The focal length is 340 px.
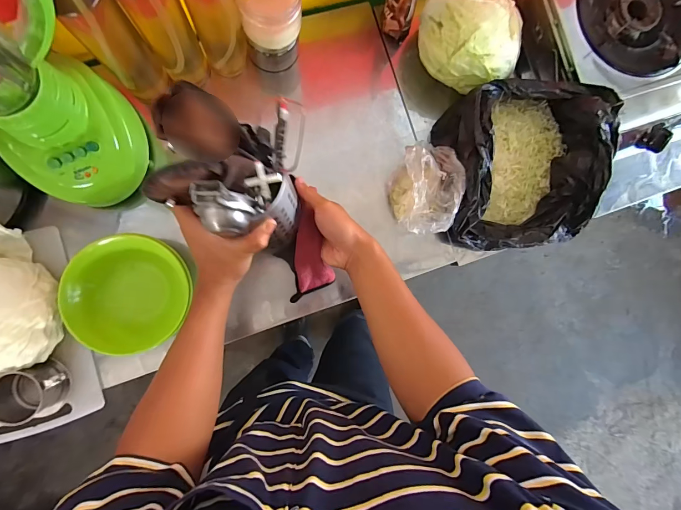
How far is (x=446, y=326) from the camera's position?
1406 mm

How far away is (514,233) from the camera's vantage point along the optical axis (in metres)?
0.567

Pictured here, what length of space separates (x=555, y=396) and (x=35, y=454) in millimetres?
2133

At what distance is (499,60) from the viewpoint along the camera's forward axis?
54.4 centimetres

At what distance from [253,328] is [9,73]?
1.528 feet

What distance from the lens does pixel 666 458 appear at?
1506 mm

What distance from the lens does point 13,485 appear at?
4.273 feet

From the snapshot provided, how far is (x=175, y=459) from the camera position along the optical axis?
0.357 m

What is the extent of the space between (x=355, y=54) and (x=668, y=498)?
2.185 m

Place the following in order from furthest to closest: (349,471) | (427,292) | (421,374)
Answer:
(427,292), (421,374), (349,471)

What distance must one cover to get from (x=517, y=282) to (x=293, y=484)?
1392 millimetres

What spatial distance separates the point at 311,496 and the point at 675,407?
79.49 inches

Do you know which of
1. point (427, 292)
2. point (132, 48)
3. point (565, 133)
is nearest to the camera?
point (132, 48)

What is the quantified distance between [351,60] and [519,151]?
0.366 m

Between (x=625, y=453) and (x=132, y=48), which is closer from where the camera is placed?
(x=132, y=48)

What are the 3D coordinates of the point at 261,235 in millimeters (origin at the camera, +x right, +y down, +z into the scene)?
(-93, -23, 402)

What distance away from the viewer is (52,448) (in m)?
1.368

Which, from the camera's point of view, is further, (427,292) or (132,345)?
(427,292)

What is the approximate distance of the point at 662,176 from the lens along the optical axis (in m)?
0.665

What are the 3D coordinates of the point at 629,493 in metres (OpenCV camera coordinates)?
(1.229, 1.017, 1.450)

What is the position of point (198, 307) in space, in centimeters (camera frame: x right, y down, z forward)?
(-17.9, 6.6, 43.0)

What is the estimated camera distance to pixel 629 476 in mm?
1469

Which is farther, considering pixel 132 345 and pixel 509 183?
pixel 509 183
